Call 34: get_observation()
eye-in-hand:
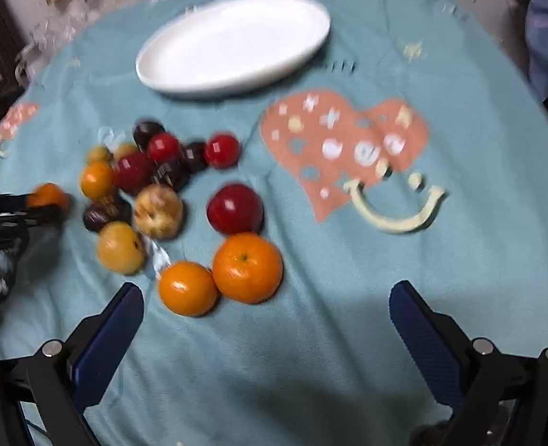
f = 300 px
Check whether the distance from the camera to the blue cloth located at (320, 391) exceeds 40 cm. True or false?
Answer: False.
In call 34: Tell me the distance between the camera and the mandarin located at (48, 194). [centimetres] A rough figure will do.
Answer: 23
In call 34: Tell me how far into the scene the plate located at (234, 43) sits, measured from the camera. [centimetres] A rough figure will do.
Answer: 34
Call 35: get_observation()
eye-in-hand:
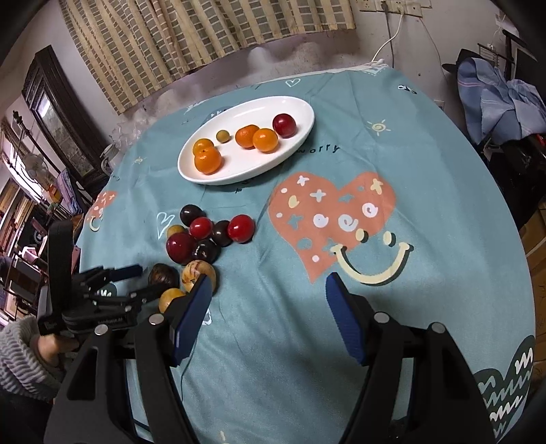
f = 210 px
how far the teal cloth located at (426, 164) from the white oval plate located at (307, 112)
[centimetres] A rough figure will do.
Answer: 21
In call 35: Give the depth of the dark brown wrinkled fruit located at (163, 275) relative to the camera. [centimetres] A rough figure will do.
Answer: 22
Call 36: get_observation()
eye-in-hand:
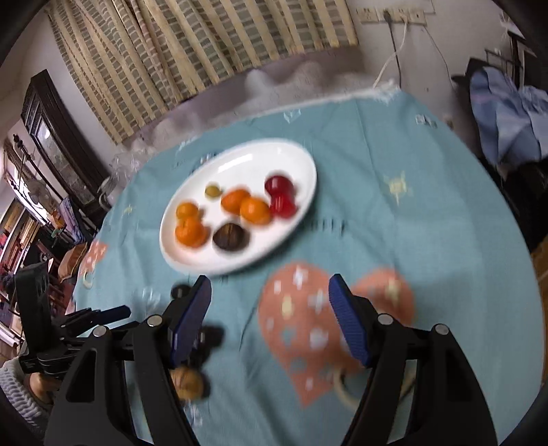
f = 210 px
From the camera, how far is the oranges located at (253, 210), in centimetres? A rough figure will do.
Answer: 25
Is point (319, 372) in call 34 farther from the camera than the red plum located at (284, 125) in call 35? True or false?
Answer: False.
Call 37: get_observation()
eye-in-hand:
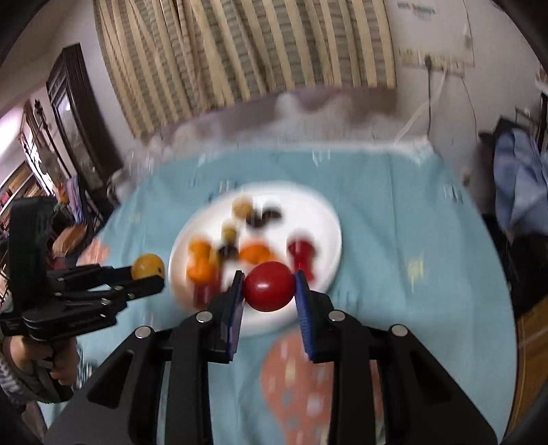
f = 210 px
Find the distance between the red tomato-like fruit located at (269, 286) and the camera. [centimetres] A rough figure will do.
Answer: 11
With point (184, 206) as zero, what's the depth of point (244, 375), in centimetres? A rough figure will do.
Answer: -26
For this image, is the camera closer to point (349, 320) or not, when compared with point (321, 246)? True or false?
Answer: True.
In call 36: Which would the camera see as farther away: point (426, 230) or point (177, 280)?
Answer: point (177, 280)
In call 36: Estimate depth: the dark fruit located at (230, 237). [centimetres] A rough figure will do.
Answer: 24
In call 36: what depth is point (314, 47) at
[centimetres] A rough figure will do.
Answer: 55
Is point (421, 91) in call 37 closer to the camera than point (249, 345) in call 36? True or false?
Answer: False.
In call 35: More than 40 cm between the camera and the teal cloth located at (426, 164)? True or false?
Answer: False.
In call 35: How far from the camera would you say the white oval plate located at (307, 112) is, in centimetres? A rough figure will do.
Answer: 31
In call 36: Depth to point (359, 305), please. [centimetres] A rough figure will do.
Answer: 9
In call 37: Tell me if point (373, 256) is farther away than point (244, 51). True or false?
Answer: False.
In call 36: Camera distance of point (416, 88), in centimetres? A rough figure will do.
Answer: 67
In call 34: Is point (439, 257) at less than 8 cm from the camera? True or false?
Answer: False.
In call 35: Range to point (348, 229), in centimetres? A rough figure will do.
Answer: 20
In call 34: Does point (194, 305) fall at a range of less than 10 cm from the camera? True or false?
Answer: False.
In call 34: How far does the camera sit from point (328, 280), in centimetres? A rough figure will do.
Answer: 19
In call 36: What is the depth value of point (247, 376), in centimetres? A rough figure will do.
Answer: 16
